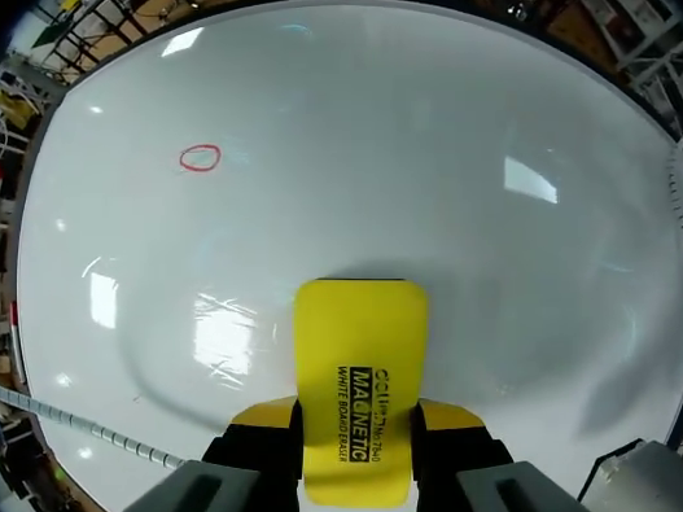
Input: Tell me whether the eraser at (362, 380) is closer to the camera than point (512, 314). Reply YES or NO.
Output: YES
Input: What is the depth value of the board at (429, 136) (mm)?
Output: 124 millimeters
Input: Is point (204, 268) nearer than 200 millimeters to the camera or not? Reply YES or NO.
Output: YES
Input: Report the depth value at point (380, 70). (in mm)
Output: 130 millimeters
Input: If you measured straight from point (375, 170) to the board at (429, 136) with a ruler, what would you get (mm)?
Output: 34 millimeters
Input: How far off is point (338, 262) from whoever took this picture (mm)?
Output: 123 millimeters
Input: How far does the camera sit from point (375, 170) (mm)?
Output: 125 millimeters
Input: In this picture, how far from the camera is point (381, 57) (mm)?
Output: 131 millimeters
